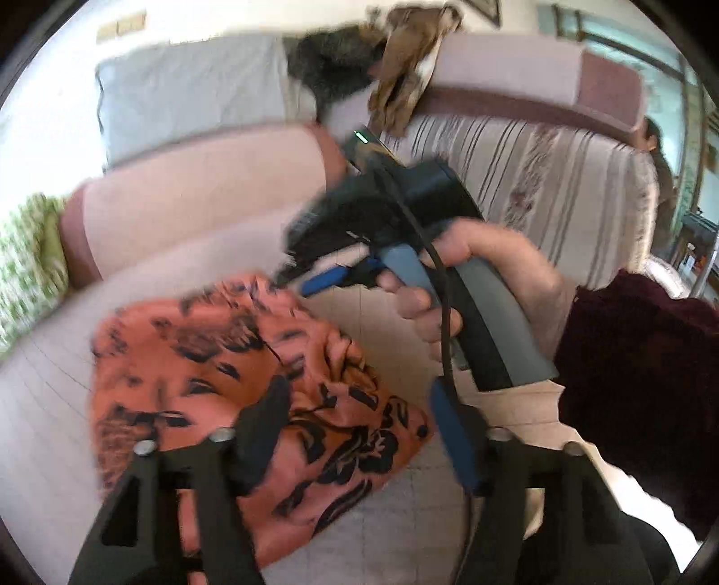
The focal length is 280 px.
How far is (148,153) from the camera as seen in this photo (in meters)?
0.447

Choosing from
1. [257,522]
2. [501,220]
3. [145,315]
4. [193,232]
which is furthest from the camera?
[193,232]

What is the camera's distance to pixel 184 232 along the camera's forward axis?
0.494m

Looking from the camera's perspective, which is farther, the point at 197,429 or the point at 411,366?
the point at 411,366

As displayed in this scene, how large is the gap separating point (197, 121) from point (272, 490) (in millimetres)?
772

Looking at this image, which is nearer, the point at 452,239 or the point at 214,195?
the point at 452,239

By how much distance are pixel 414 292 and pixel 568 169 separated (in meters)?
0.478

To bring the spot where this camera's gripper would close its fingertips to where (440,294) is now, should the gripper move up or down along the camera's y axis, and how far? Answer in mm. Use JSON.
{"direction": "up", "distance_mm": 42}

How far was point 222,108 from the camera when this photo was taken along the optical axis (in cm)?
51.3

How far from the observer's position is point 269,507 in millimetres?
114

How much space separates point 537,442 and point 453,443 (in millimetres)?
175

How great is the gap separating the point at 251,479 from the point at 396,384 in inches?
7.19

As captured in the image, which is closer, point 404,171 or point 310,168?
point 404,171

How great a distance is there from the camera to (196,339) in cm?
19.7

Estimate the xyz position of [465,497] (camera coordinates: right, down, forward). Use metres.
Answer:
(0.075, 0.134, 0.151)

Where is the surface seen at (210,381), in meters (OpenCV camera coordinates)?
(-0.095, 0.047, 0.153)

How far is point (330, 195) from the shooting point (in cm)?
15.9

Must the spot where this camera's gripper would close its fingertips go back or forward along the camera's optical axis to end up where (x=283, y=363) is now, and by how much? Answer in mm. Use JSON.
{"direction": "forward", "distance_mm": 55}

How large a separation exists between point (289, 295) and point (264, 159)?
50.2 cm

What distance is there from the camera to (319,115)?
751 millimetres

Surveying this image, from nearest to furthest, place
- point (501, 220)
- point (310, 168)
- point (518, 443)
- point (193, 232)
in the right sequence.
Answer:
point (518, 443) < point (501, 220) < point (193, 232) < point (310, 168)

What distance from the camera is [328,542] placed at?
0.127m

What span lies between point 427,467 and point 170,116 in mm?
833

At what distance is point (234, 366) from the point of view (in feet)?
0.556

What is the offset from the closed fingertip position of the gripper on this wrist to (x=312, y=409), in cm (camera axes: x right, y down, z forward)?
(-2.7, 2.5, 2.5)

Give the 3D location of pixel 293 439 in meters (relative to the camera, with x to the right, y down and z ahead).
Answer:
(-0.035, 0.070, 0.132)

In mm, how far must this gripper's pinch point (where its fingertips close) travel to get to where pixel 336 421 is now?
41
